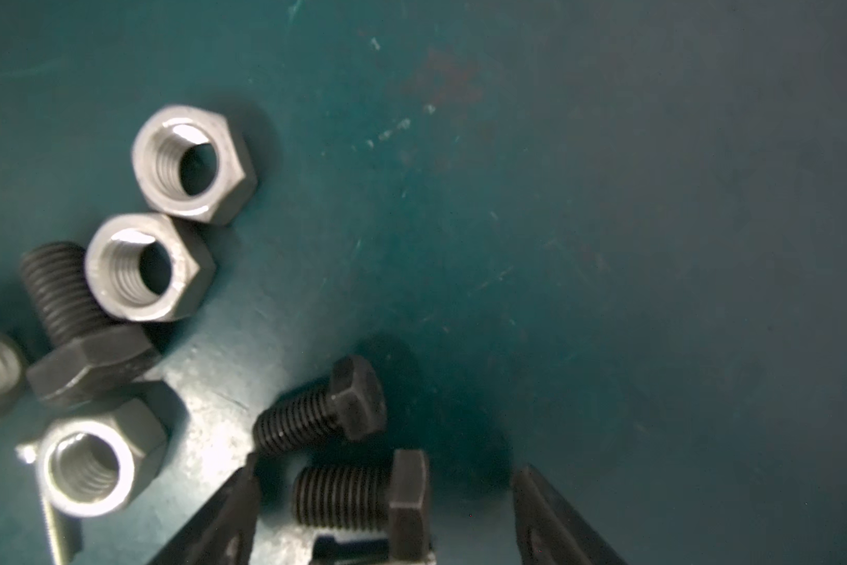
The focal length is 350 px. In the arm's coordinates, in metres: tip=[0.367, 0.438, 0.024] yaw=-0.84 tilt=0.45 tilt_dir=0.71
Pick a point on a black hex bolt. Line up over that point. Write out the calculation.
Black hex bolt: at (341, 408)
Going straight down, the gripper lands at: (376, 487)
Gap right in the image ≈ -0.008 m
Gap up in the image ≈ 0.023 m
Image right, in the arm's axes = (cos(yaw), sin(yaw)) = (cos(-0.84), sin(-0.84)) = (0.667, -0.745)
Image up, in the arm's axes = (-sin(yaw), cos(yaw)) = (0.745, 0.667)
Move = gap right × image right + gap up × image up = -0.008 × (0.667, -0.745) + 0.023 × (0.745, 0.667) = (0.012, 0.021) m
Target = tip + move = (0.367, 0.438) + (0.012, 0.021) = (0.379, 0.459) m
Distance to move = √(0.012² + 0.021²) = 0.024 m
Lined up before the move (within 0.02 m)? 0.024 ≥ 0.02, so no
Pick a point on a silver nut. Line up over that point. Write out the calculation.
Silver nut: at (99, 460)
Going straight down, the gripper lands at: (376, 487)
Gap right in the image ≈ -0.075 m
Gap up in the image ≈ 0.007 m
Image right, in the arm's axes = (cos(yaw), sin(yaw)) = (cos(-0.84), sin(-0.84)) = (0.667, -0.745)
Image up, in the arm's axes = (-sin(yaw), cos(yaw)) = (0.745, 0.667)
Move = gap right × image right + gap up × image up = -0.075 × (0.667, -0.745) + 0.007 × (0.745, 0.667) = (-0.045, 0.061) m
Target = tip + move = (0.367, 0.438) + (-0.045, 0.061) = (0.322, 0.499) m
Distance to move = √((-0.045)² + 0.061²) = 0.076 m
Lined up before the move (within 0.02 m)? 0.076 ≥ 0.02, so no
